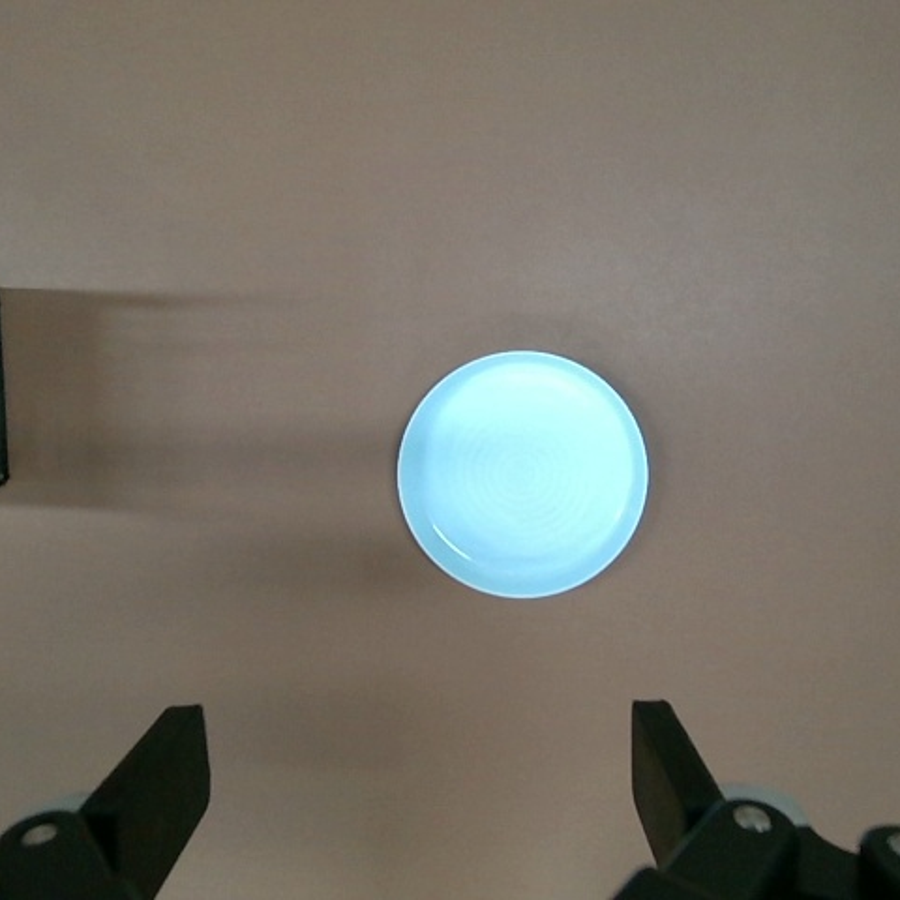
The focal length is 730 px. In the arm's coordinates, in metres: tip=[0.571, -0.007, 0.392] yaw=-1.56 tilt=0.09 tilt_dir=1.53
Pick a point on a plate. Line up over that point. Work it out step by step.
Plate: pixel (524, 450)
Going straight down, the gripper lands at: (496, 473)
Gap right in the picture ≈ 0.021 m
Gap up in the picture ≈ 0.017 m
Picture right, in the arm's axes = (cos(yaw), sin(yaw)) = (cos(-1.56), sin(-1.56)) = (0.011, -1.000)
Picture up, in the arm's axes = (-sin(yaw), cos(yaw)) = (1.000, 0.011)
Move = gap right × picture right + gap up × picture up = 0.021 × (0.011, -1.000) + 0.017 × (1.000, 0.011) = (0.017, -0.021) m
Target = tip + move = (0.571, -0.007) + (0.017, -0.021) = (0.588, -0.028) m
Length of the move = √(0.017² + (-0.021)²) = 0.027 m
Lined up before the move (within 0.02 m)? 0.027 ≥ 0.02, so no
